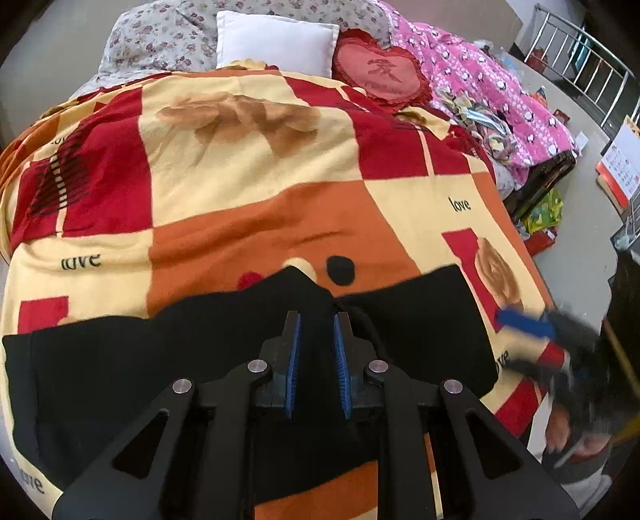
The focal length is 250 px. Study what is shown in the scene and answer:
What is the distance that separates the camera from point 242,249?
0.21 m

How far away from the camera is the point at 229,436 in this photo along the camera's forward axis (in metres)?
0.05

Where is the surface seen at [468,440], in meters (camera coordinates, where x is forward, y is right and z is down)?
(0.042, 0.039, 0.046)

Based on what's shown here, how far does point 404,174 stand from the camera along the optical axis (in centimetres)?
33.1

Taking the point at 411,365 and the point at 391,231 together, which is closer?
the point at 411,365

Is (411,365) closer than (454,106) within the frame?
Yes

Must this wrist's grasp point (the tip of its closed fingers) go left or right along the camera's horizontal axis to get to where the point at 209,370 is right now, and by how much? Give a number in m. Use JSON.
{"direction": "left", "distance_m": 0.064}

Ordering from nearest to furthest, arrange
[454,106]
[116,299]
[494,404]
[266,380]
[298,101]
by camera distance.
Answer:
[266,380]
[116,299]
[494,404]
[298,101]
[454,106]

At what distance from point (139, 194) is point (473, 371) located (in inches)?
14.44

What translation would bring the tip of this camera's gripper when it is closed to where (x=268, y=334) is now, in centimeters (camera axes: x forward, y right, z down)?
(2.0, -3.1, 1.1)

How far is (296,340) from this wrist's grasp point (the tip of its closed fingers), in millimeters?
31

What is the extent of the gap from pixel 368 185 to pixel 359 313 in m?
0.21

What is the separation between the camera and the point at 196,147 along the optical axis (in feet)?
0.73

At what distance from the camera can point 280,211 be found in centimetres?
23.6

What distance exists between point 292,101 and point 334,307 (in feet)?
1.14

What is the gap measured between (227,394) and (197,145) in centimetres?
25.1

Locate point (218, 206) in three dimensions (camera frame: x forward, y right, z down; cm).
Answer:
(23.0, -9.9, -5.6)

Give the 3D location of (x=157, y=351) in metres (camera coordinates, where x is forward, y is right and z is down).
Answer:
(0.124, -0.100, 0.056)

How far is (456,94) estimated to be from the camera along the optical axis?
795 millimetres

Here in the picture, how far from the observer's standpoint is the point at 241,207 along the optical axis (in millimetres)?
235

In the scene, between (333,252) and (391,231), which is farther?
(391,231)

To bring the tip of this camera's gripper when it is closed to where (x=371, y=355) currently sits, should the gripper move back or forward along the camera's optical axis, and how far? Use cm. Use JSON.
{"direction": "back", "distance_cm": 4.1}

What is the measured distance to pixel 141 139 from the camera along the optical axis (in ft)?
0.63

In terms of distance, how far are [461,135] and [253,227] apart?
73.4cm

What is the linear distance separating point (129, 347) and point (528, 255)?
1.929 ft

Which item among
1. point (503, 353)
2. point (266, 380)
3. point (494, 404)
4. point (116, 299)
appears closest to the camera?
point (266, 380)

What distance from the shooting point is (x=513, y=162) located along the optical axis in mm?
661
